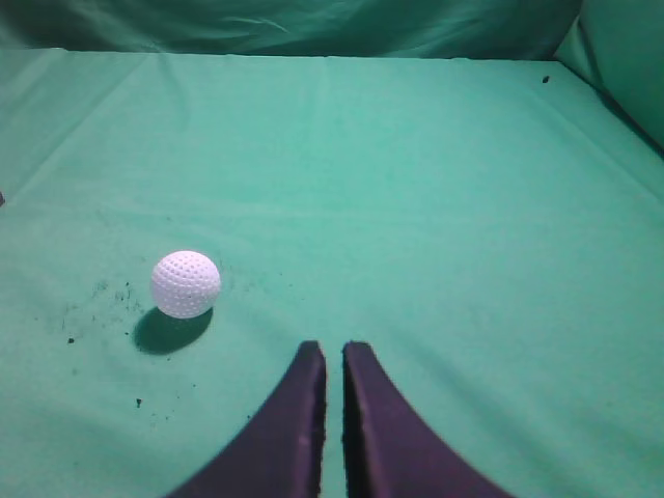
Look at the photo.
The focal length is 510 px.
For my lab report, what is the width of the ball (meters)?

0.038

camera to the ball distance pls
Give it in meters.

0.290

